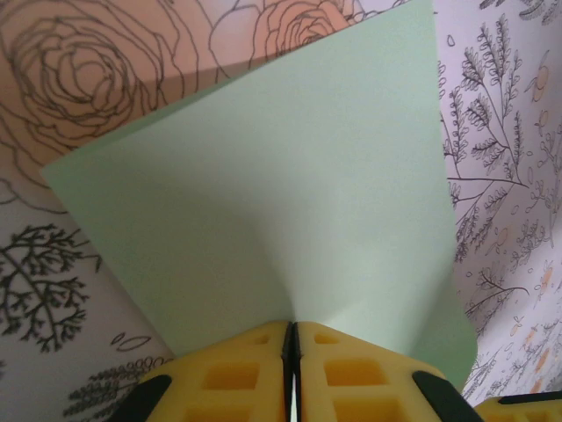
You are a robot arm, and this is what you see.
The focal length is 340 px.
Q1. For the fingertips to meet the green paper at (284, 195), what sideways, vertical and forward/back shift is required? Round it.
A1. Left 0.00 m, up 0.04 m and forward 0.00 m

